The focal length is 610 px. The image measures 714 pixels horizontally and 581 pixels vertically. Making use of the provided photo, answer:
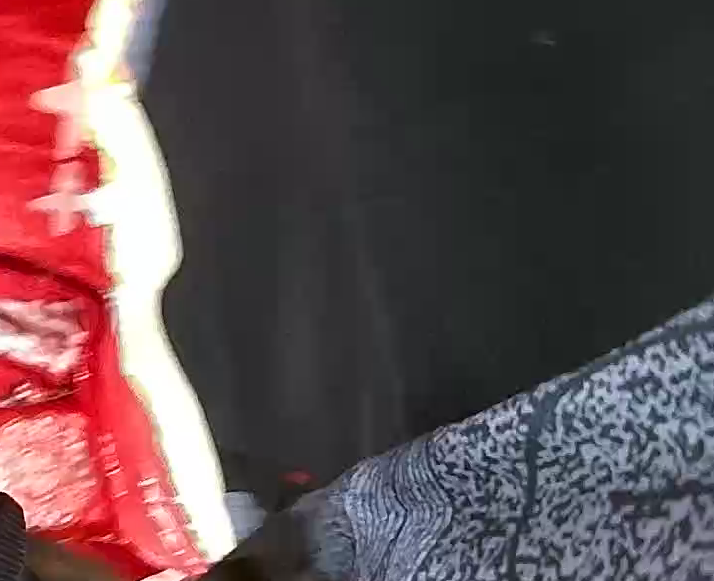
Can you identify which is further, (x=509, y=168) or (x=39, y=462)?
(x=39, y=462)

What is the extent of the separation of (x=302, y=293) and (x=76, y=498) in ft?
4.566

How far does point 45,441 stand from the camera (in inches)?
52.60

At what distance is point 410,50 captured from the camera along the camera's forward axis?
5.60 inches

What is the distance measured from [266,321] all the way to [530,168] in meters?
0.148

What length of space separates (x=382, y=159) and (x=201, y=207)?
0.518ft

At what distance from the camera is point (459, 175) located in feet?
0.449

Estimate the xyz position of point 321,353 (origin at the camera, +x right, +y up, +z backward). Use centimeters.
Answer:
(-1.2, -2.1, -20.6)

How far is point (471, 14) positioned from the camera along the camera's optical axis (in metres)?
0.122

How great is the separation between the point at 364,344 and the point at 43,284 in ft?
2.844

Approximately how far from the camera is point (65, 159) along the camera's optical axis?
0.590 metres

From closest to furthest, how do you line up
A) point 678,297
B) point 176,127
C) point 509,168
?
point 678,297, point 509,168, point 176,127

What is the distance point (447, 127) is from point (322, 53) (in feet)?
0.201

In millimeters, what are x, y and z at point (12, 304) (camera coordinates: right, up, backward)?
(-596, -18, -931)

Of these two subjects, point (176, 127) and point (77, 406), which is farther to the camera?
point (77, 406)

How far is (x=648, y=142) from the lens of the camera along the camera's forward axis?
0.312 feet

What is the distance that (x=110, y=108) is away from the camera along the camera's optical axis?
1.657 ft

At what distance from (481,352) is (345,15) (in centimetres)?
10.0

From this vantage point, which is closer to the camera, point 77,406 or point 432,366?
point 432,366

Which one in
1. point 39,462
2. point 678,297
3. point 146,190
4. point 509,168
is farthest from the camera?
point 39,462

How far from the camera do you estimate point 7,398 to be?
1.372 meters

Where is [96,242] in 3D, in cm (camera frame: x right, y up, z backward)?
(-35.1, 7.0, -76.7)

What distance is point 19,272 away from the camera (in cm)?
83.6
